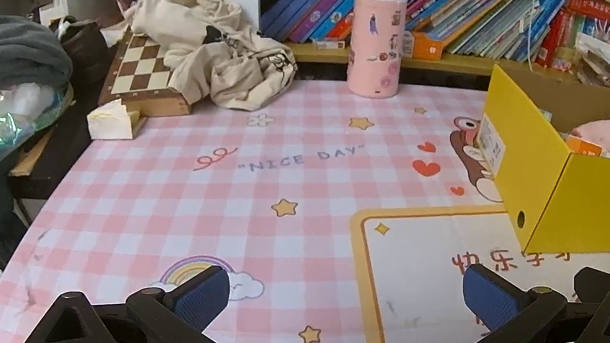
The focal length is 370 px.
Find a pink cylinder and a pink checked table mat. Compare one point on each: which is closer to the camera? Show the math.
Pink cylinder: pixel (376, 45), depth ≈ 53.2 cm
Pink checked table mat: pixel (249, 195), depth ≈ 37.4 cm
Depths: 37.4 < 53.2
Closer: pink checked table mat
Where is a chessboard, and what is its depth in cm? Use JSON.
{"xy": [143, 72], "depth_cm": 47.7}
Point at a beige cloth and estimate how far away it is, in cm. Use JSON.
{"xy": [214, 48], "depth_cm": 48.8}
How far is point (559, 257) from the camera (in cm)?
32.5
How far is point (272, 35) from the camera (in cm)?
66.4
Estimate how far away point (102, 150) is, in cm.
42.2
